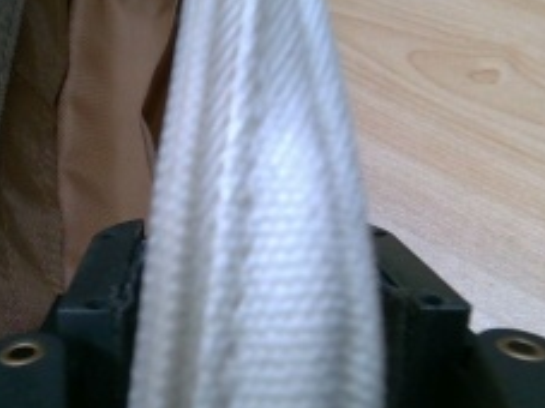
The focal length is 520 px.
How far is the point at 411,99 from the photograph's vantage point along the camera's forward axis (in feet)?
0.568

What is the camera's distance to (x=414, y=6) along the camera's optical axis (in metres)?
0.193

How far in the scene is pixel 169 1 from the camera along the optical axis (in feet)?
0.591

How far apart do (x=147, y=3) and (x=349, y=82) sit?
0.075 metres

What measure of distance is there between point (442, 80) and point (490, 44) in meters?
0.023

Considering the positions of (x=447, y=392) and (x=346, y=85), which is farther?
(x=346, y=85)

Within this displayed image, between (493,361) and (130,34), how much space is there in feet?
0.496

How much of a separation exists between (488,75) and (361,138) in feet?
0.156

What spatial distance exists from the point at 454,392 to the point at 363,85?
0.119 metres

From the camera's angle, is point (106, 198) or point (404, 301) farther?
point (106, 198)

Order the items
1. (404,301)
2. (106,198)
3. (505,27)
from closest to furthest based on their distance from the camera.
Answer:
1. (404,301)
2. (106,198)
3. (505,27)

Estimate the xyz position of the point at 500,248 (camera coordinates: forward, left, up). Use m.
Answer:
(0.149, -0.060, -0.012)

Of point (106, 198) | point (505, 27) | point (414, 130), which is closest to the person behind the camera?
point (106, 198)

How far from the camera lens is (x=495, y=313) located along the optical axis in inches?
5.55

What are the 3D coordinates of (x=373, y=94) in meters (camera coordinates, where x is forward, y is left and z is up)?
(0.174, -0.031, 0.035)

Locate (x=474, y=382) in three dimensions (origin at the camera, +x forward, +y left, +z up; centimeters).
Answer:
(6.9, -2.5, -2.3)

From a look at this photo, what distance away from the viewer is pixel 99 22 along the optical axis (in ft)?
0.571

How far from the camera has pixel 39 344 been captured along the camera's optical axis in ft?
0.209

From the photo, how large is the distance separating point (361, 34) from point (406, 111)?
0.034 meters

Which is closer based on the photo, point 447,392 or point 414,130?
point 447,392

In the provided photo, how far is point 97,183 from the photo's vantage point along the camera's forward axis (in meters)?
0.147

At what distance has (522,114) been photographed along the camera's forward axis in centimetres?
17.1

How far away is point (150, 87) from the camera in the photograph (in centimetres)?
16.5
